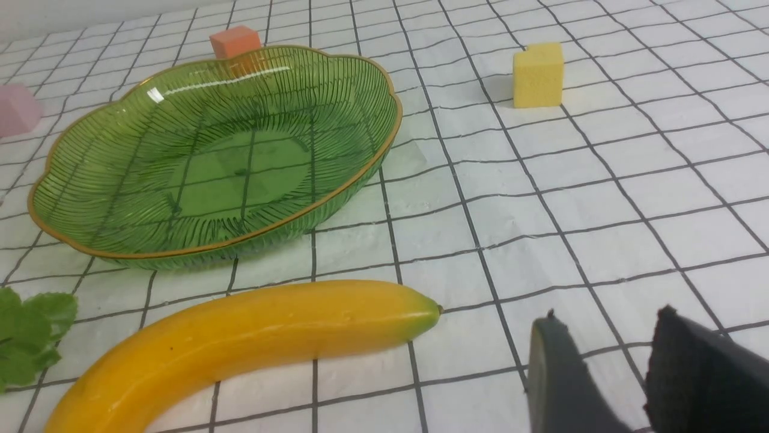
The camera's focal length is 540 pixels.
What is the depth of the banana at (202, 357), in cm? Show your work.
Physical size: about 16.0 cm
Edges: (55, 408), (407, 287)
Apparent size = sqrt((407 - 55)^2 + (408 - 287)^2) = 372 px
Distance = focal length * physical size / apparent size = 540 * 16.0 / 372 = 23.2 cm
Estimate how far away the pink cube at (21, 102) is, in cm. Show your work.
Physical size: about 4.4 cm
Edges: (21, 84), (21, 133)
Apparent size = 133 - 84 = 49 px
Distance = focal length * physical size / apparent size = 540 * 4.4 / 49 = 48.5 cm
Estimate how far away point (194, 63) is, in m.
0.45
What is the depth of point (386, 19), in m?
0.59
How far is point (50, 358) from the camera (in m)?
0.28
